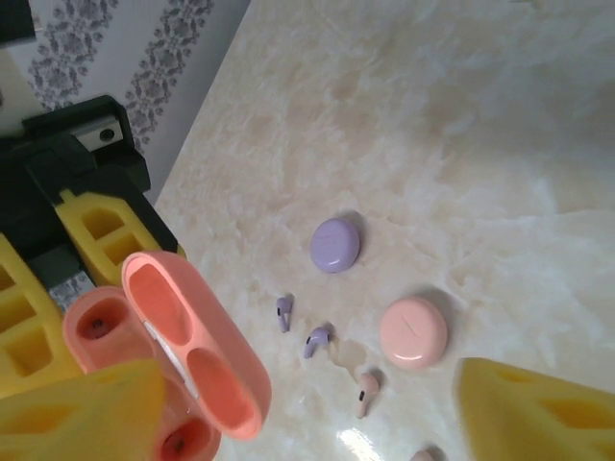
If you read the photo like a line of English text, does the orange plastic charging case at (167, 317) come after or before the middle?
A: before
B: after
A
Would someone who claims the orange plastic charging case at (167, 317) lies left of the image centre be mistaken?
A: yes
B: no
B
